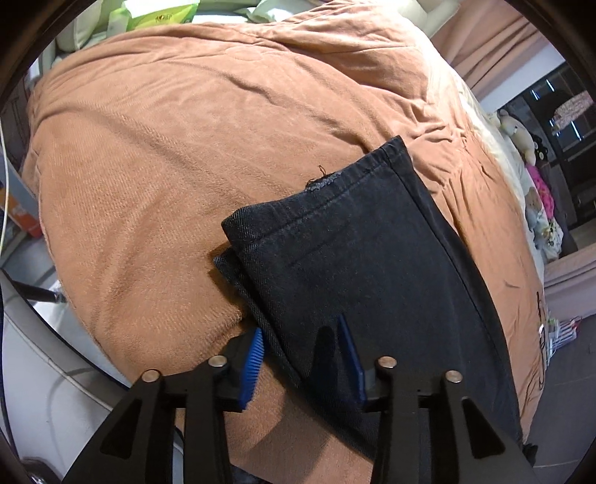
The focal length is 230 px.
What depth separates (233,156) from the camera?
0.492 ft

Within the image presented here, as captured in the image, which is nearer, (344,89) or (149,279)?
(149,279)

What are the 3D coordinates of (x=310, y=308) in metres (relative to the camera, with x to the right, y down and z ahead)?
(0.007, 0.029, 0.129)

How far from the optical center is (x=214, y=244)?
0.124 m

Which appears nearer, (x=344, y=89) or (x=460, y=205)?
(x=344, y=89)

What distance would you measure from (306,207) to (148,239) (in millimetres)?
99

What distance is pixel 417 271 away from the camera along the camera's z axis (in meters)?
0.189

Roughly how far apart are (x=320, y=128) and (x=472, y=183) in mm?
396

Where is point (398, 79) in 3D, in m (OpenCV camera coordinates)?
(0.179, -0.321, 0.288)

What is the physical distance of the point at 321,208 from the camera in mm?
154

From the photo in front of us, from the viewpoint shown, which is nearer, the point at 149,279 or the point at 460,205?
the point at 149,279

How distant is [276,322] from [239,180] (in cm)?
9.6

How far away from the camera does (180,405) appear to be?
63mm

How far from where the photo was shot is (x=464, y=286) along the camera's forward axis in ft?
0.750

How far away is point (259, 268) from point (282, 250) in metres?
0.018

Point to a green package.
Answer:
(163, 15)

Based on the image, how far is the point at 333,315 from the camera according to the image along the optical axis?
0.135 m

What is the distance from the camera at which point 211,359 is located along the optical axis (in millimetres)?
77
